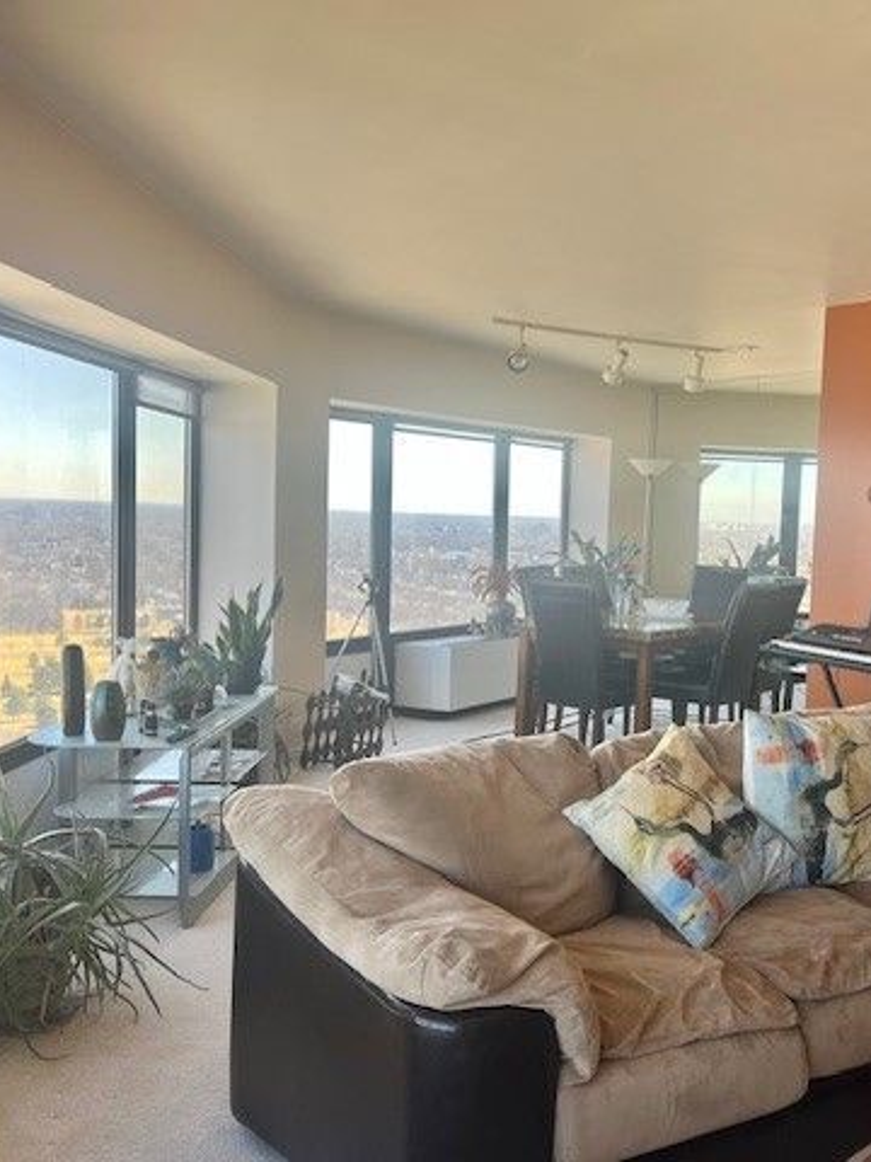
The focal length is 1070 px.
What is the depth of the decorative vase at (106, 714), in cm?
337.1
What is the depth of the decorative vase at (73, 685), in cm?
337.5
